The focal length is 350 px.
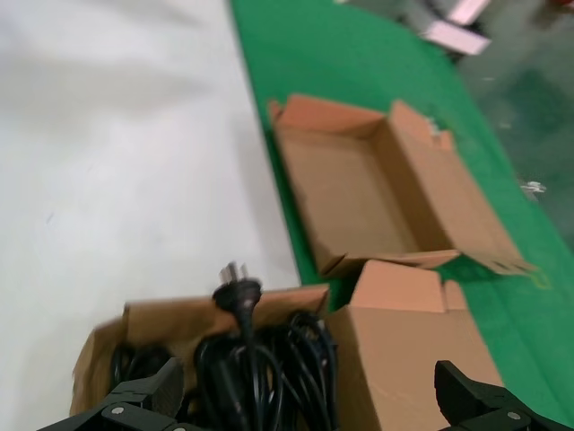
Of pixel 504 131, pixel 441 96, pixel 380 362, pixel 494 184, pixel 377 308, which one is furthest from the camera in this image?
pixel 504 131

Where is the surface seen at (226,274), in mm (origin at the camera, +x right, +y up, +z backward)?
(-62, -56, -347)

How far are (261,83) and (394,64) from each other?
0.406m

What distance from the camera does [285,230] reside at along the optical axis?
1.356ft

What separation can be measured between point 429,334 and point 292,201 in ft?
0.715

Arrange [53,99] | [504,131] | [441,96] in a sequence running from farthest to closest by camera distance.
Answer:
1. [504,131]
2. [441,96]
3. [53,99]

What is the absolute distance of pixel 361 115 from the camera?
530 mm

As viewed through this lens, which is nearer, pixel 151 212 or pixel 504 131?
pixel 151 212

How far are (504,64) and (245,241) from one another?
4.435 metres

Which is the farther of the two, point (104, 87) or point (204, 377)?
point (104, 87)

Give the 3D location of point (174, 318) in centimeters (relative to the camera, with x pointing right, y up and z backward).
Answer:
(-8.7, -7.7, -26.7)

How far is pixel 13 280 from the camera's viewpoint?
274 mm

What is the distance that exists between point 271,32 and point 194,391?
608 millimetres

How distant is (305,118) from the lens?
0.502 metres

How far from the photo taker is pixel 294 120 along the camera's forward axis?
0.501m

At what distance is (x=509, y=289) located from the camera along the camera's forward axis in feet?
1.714

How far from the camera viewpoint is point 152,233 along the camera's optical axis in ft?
1.128

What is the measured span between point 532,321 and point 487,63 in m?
3.914

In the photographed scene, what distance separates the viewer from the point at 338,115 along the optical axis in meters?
0.516

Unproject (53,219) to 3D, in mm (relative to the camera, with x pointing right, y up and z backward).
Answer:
(-211, -2, -312)

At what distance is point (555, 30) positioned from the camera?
490.8 centimetres

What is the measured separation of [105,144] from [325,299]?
284 mm

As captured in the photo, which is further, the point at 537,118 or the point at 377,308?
the point at 537,118
